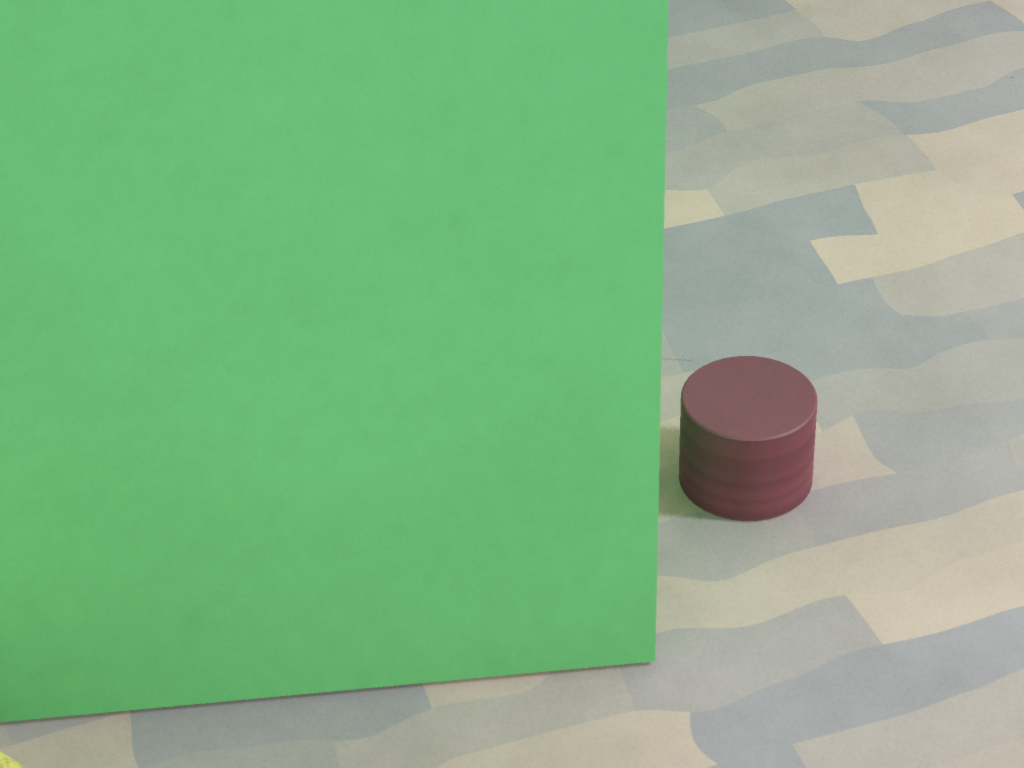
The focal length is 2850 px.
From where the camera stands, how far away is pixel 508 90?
0.551 metres

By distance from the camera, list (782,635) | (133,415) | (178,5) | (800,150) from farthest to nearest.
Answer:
(800,150)
(782,635)
(133,415)
(178,5)

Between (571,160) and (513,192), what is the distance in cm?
1.3

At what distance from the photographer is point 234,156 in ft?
1.813

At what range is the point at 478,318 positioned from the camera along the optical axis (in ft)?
1.915

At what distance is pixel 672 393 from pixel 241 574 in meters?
0.153

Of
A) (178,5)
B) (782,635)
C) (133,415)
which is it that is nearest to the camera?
(178,5)

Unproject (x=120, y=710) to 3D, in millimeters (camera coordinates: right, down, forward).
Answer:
(-88, 73, 640)

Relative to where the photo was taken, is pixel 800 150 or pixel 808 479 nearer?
pixel 808 479

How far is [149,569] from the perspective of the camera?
0.615 metres

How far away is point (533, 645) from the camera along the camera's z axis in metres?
0.642

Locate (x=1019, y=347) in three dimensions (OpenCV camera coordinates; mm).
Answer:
(132, -9, 741)

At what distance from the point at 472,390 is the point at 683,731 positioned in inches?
3.82

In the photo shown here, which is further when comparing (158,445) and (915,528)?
(915,528)

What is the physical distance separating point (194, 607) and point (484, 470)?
72 millimetres

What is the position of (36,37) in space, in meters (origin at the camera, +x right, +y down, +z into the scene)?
(-0.089, -0.065, 0.531)

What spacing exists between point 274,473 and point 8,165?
94mm

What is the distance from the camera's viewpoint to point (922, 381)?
731 mm

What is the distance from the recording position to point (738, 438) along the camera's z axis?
67.4cm

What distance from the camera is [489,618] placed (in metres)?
0.636

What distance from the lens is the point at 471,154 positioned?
559 millimetres

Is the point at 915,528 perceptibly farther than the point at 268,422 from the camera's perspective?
Yes

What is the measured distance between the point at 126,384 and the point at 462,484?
77mm
